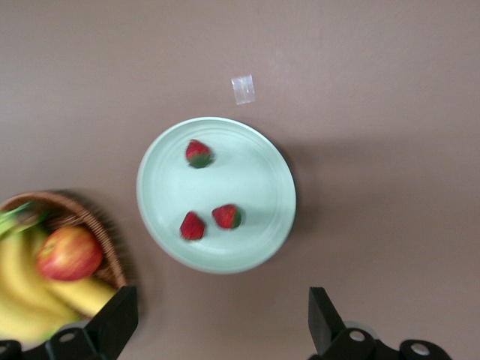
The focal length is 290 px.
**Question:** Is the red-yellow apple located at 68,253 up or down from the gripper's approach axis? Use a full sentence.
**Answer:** In the gripper's frame, the vertical direction toward the red-yellow apple located at 68,253 is down.

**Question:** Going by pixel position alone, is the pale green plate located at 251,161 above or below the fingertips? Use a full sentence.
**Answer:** In the picture, the pale green plate located at 251,161 is above the fingertips.

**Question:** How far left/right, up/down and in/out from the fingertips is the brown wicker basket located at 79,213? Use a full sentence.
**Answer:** The arm brings its fingertips to the brown wicker basket located at 79,213 by translating the gripper 20.6 cm left, 0.3 cm up and 21.9 cm forward.

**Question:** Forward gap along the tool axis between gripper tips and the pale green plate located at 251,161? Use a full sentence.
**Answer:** In the pointing direction, the distance still to close between the jaws and the pale green plate located at 251,161 is 19.6 cm.

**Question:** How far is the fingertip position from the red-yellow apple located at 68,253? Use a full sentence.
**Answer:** From the end effector fingertips to the red-yellow apple located at 68,253 it is 28.7 cm.

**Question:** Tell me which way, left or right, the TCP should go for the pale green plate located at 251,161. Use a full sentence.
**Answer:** In the photo, the pale green plate located at 251,161 is found to the right of the gripper.

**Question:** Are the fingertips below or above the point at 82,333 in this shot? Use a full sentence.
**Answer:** In the shot, the fingertips are above the point at 82,333.

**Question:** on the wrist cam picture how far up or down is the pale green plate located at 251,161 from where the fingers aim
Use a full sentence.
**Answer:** The TCP, moving up or down in the tool frame to center on the pale green plate located at 251,161, needs to go 7.2 cm up.

